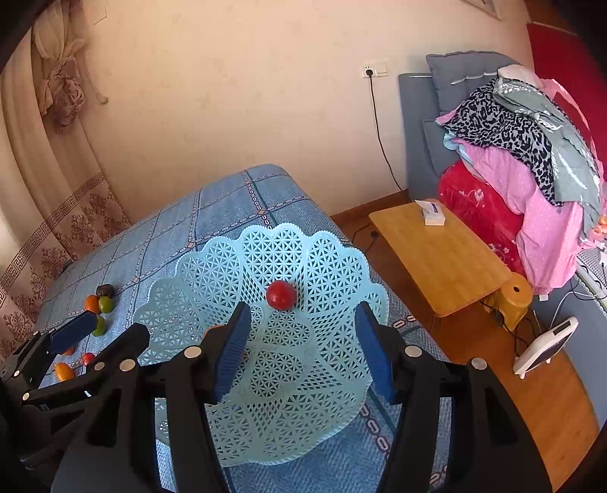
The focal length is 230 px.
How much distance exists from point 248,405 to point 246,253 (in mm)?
152

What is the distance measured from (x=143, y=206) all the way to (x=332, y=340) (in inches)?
50.89

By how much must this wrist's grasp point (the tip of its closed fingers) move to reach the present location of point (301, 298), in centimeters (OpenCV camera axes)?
(-0.1, 1.1, 9.1)

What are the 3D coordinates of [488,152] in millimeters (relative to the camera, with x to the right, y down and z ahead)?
(866, -447, 749)

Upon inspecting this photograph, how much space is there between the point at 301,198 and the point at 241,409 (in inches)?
12.20

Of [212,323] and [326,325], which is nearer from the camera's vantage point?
[326,325]

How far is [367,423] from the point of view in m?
0.127

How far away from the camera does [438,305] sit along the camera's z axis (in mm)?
619

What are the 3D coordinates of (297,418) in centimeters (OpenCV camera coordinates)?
(-0.3, 11.3, 12.5)

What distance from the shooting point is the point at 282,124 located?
105.7 cm

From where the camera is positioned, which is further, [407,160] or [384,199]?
[384,199]

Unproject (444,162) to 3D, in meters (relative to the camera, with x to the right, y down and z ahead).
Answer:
(0.806, -0.484, 1.062)

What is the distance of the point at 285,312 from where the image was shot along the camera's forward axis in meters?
0.215

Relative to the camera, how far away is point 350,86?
100.5cm

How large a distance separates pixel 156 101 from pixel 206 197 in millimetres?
815

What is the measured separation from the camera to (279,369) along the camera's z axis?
17.1cm

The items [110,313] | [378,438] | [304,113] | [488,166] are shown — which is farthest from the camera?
[304,113]

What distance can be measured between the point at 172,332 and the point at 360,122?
4.349 feet

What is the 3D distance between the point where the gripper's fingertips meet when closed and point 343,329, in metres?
0.062

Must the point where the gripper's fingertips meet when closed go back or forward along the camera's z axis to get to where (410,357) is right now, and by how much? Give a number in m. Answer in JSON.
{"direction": "back", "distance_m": 0.061}

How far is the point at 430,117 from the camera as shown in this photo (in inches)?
41.25

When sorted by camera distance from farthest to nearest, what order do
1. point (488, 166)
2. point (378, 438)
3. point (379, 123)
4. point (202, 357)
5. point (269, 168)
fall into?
point (379, 123) > point (488, 166) > point (269, 168) > point (378, 438) > point (202, 357)

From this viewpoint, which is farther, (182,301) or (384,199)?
(384,199)

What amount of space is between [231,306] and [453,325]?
92.8 centimetres

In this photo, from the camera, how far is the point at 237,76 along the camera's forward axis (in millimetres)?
848

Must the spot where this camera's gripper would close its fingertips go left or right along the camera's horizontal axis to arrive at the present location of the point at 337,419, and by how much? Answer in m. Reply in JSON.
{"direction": "right", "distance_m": 0.018}

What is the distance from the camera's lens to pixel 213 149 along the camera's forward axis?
40.55 inches
